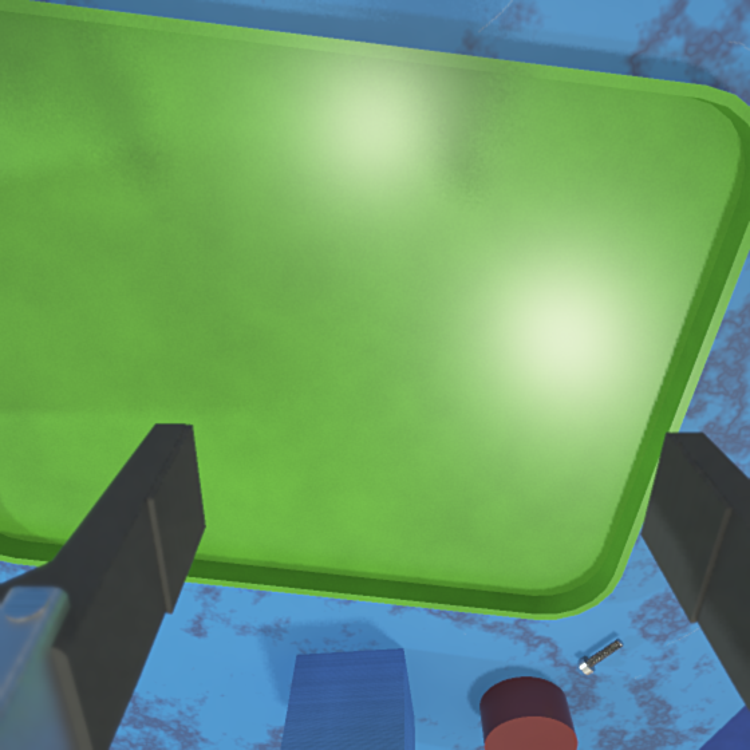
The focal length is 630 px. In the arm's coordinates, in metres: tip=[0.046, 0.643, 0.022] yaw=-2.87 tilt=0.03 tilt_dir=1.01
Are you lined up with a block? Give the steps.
Block: pixel (350, 702)
Spot straight below the gripper: (414, 293)
Gap right in the image ~ -0.022 m
Gap up in the image ~ -0.183 m
Image right, in the arm's axes = (cos(yaw), sin(yaw)) = (cos(-2.87), sin(-2.87)) = (-0.963, -0.268)
Image up, in the arm's axes = (-sin(yaw), cos(yaw)) = (0.268, -0.963)
Move = gap right * image right + gap up * image up = -0.022 * (-0.963, -0.268) + (-0.183) * (0.268, -0.963) = (-0.028, 0.182) m
Goal = tip + move = (0.046, 0.643) + (-0.028, 0.182) = (0.018, 0.825) m
Distance to move = sqrt((-0.028)**2 + 0.182**2) = 0.184 m
Lined up (within 0.02 m)? 0.184 >= 0.02, so no
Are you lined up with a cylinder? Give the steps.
Cylinder: pixel (527, 715)
Spot straight below the gripper: (414, 293)
Gap right in the image ~ 0.059 m
Gap up in the image ~ -0.197 m
Image right, in the arm's axes = (cos(yaw), sin(yaw)) = (cos(-2.87), sin(-2.87)) = (-0.963, -0.268)
Image up, in the arm's axes = (-sin(yaw), cos(yaw)) = (0.268, -0.963)
Move = gap right * image right + gap up * image up = 0.059 * (-0.963, -0.268) + (-0.197) * (0.268, -0.963) = (-0.110, 0.174) m
Goal = tip + move = (0.046, 0.643) + (-0.110, 0.174) = (-0.064, 0.817) m
Distance to move = sqrt((-0.110)**2 + 0.174**2) = 0.206 m
Lined up (within 0.02 m)? 0.206 >= 0.02, so no
